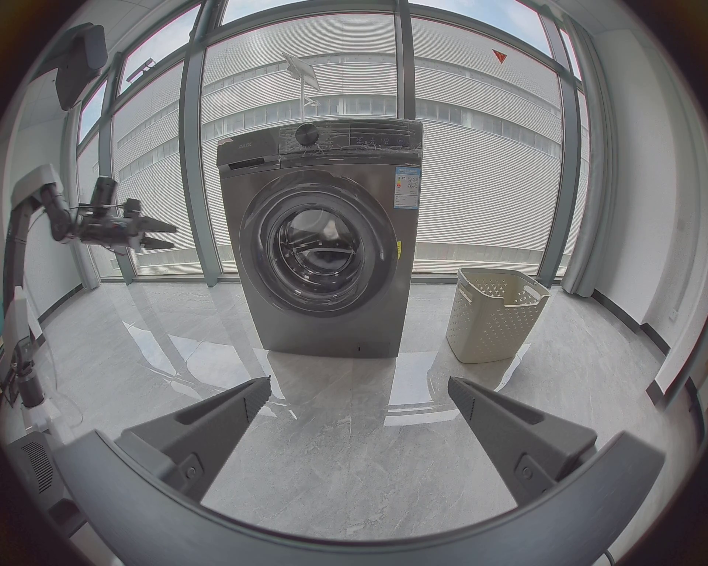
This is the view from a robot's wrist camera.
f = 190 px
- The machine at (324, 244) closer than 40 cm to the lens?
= No
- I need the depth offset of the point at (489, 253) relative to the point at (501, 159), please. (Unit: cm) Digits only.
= 34.9
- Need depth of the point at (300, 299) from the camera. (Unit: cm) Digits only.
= 64.3
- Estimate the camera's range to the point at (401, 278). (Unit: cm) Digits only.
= 58.4
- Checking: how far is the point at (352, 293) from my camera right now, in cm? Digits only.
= 62.4
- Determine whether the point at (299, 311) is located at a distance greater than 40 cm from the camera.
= Yes
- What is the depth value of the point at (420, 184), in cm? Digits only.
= 45.8
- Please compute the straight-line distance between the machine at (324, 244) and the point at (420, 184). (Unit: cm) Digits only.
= 32.4
